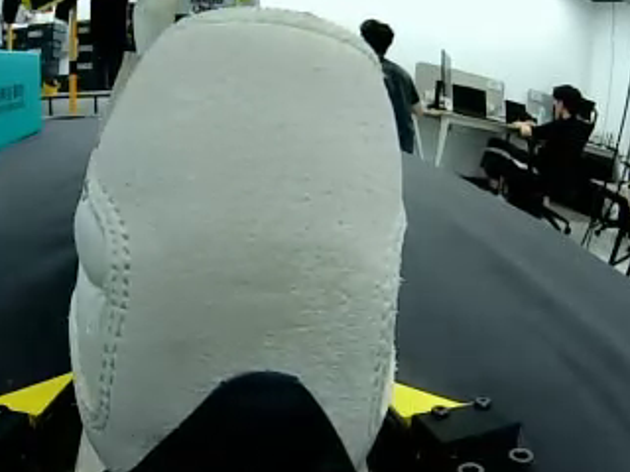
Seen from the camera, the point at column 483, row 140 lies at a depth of 3.7 m.
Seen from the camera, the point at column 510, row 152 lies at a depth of 3.2 m.
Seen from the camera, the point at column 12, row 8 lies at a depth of 1.7 m.
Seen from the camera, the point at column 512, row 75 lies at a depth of 3.6 m.
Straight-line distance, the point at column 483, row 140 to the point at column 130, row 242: 4.2 m.
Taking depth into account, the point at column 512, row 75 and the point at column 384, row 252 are 4.3 m apart.
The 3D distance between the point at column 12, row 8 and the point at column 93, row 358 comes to 2.8 m.
